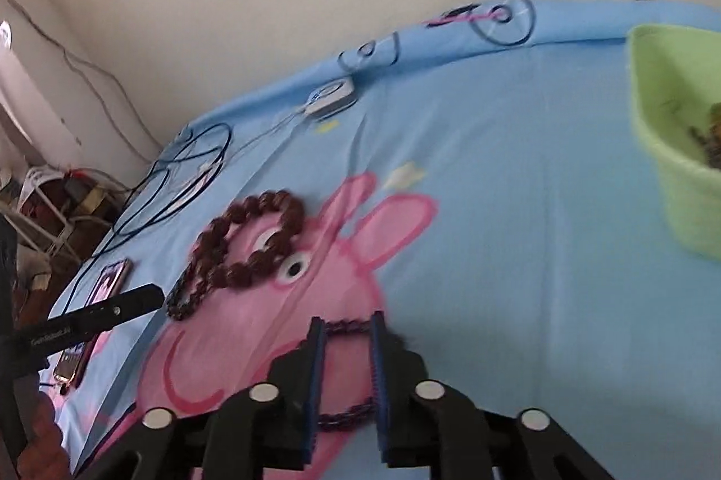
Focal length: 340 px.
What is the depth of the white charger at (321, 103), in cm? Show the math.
Physical size ~ 6.5 cm
Endpoints: (303, 113), (355, 87)
Size in pixels = sqrt((355 - 303)**2 + (113 - 87)**2) = 58 px
Distance = focal length * physical size / size in pixels = 340 * 6.5 / 58 = 38.1 cm
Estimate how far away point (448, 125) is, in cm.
23.6
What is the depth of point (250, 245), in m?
0.251
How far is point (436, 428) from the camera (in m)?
0.066
